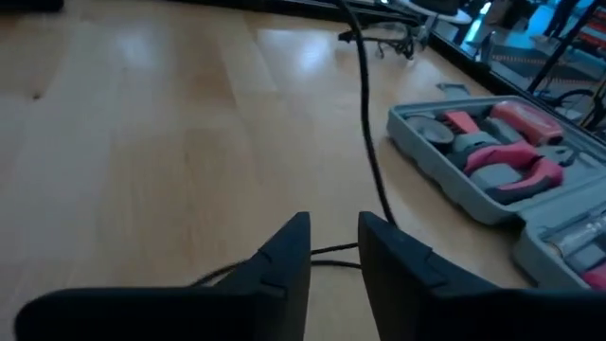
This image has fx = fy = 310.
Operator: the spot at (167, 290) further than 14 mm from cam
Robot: Yes.
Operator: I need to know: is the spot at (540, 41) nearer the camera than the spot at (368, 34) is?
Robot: No.
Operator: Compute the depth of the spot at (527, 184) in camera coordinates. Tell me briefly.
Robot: About 215 mm from the camera.
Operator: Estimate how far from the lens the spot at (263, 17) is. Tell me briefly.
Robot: Maybe 430 mm.
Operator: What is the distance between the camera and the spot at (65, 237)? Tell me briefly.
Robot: It's roughly 141 mm from the lens.
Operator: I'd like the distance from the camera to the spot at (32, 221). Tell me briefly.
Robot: 142 mm or so.
